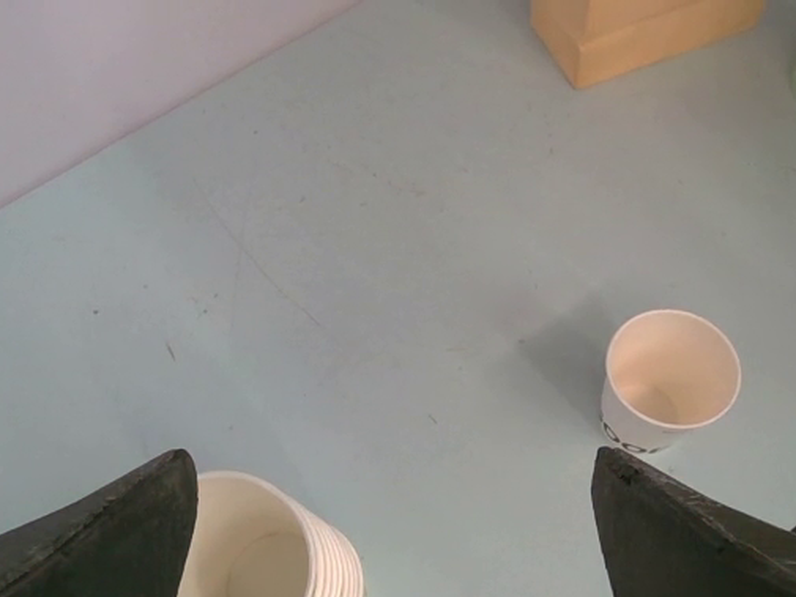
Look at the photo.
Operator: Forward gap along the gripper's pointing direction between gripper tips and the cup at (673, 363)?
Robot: 256 mm.
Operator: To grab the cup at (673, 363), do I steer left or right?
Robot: Right.
